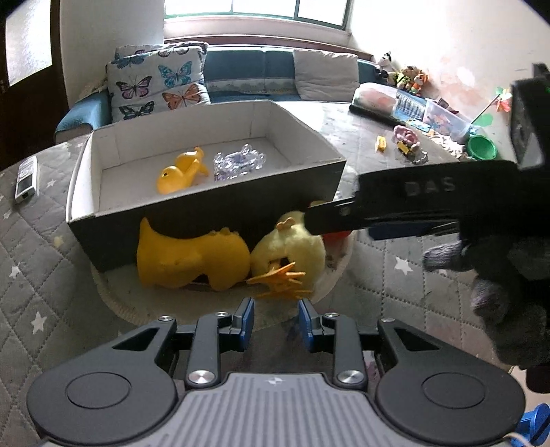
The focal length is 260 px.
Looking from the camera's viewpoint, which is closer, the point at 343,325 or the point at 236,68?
the point at 343,325

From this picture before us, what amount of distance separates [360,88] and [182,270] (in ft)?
2.30

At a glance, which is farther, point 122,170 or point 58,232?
point 122,170

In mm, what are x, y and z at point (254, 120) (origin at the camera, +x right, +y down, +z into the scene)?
(-35, -192, 369)

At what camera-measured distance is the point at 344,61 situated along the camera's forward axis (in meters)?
1.64

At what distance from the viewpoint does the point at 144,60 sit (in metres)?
1.05

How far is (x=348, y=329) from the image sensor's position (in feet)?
0.29

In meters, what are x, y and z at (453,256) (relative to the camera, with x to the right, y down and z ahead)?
(0.111, 0.009, 0.132)

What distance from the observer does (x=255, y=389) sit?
0.188 ft

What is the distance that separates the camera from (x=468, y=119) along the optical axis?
1.42m

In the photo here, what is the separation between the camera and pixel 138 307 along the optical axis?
18.9 centimetres

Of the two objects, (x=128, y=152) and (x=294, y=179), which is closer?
(x=294, y=179)

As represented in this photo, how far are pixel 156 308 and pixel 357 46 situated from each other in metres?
3.18

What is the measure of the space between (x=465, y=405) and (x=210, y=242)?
184 mm

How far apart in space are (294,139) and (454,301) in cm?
29.0

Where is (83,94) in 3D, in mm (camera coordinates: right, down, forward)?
(-1210, -928, 1042)

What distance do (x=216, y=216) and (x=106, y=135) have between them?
0.22 m

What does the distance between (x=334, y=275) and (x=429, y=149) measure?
1.610ft

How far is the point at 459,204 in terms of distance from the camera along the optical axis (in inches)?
3.43

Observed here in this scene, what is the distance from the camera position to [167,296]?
0.660 feet

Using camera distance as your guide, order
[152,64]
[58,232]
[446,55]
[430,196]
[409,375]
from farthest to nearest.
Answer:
[446,55] → [152,64] → [58,232] → [430,196] → [409,375]

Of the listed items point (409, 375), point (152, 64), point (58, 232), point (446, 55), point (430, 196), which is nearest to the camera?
point (409, 375)

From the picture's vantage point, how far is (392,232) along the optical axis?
0.20m
